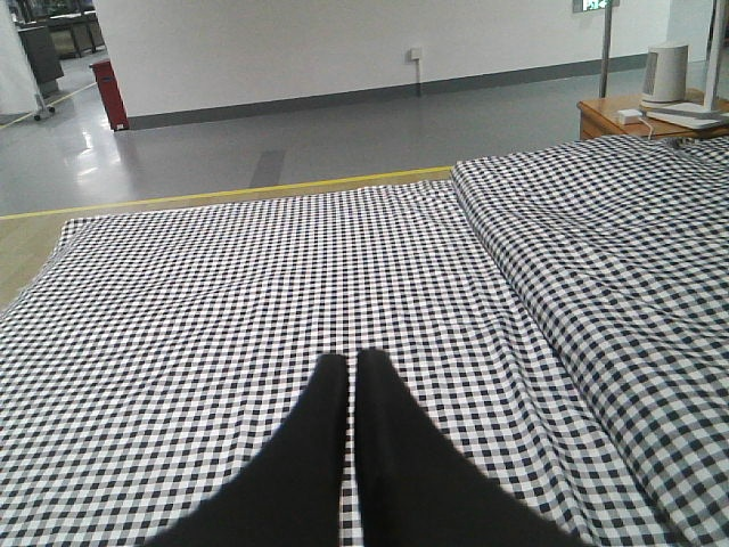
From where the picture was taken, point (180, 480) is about 68.9 cm away.
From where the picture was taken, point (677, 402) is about 60.4 cm away.
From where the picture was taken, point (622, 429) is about 63.2 cm away.
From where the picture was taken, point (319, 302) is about 101.2 cm away.
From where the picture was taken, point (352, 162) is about 325.7 cm away.
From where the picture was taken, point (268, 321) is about 97.6 cm away.
